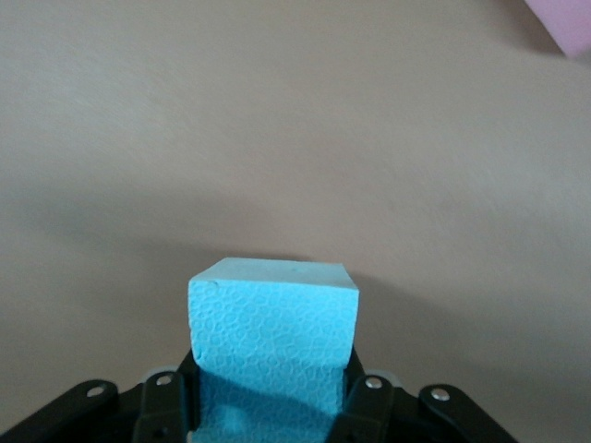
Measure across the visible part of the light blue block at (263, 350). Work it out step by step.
True size ≈ 5.3 cm
Opposite edges: (193, 350), (350, 350)
Size in the image = 350 − 193 = 157 px
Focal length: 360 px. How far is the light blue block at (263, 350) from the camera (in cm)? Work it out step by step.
Distance = focal length × true size ÷ size in the image = 360 × 5.3 ÷ 157 = 12.2 cm
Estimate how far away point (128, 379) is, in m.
0.224
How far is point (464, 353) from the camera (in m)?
0.215
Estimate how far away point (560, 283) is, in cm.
21.1
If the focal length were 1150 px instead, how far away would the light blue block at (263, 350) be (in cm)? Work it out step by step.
Distance = focal length × true size ÷ size in the image = 1150 × 5.3 ÷ 157 = 38.8 cm
